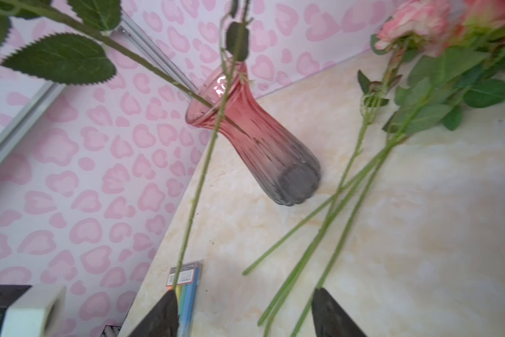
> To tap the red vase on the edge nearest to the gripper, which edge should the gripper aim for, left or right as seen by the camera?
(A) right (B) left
B
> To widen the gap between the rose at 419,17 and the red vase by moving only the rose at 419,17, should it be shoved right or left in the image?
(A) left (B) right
B
